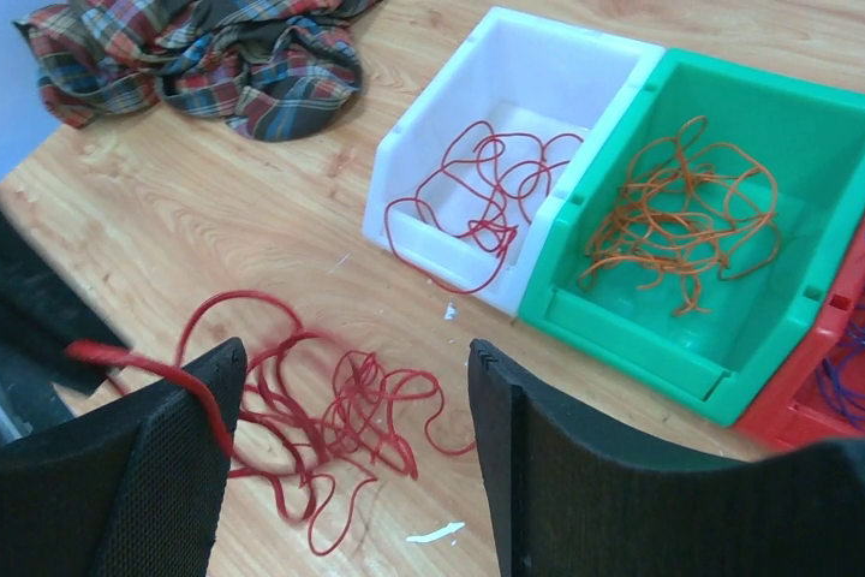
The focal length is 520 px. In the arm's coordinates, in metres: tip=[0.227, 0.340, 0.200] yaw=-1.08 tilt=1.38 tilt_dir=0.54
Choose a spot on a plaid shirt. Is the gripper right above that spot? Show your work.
Plaid shirt: pixel (246, 60)
Going straight down, the gripper lands at: (440, 467)
Offset right in the picture ≈ -0.152 m
Offset up in the picture ≈ 0.350 m
Picture right, in the arm's axes = (cos(yaw), sin(yaw)) = (cos(-1.08), sin(-1.08)) = (0.471, -0.882)
Picture up, in the arm's axes = (-sin(yaw), cos(yaw)) = (0.882, 0.471)
Move = offset right × picture right + offset up × picture up = -0.152 × (0.471, -0.882) + 0.350 × (0.882, 0.471) = (0.237, 0.299) m
Goal = tip + move = (0.227, 0.340) + (0.237, 0.299) = (0.464, 0.639) m
Distance to move = √(0.237² + 0.299²) = 0.382 m
Lined up (within 0.02 m)? 0.382 ≥ 0.02, so no
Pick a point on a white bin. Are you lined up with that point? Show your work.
White bin: pixel (543, 77)
Going straight down, the gripper lands at: (440, 467)
Offset right in the picture ≈ 0.094 m
Offset up in the picture ≈ 0.259 m
Picture right, in the arm's axes = (cos(yaw), sin(yaw)) = (cos(-1.08), sin(-1.08)) = (0.471, -0.882)
Picture up, in the arm's axes = (-sin(yaw), cos(yaw)) = (0.882, 0.471)
Move = offset right × picture right + offset up × picture up = 0.094 × (0.471, -0.882) + 0.259 × (0.882, 0.471) = (0.273, 0.039) m
Goal = tip + move = (0.227, 0.340) + (0.273, 0.039) = (0.500, 0.379) m
Distance to move = √(0.273² + 0.039²) = 0.276 m
Lined up (within 0.02 m)? 0.276 ≥ 0.02, so no
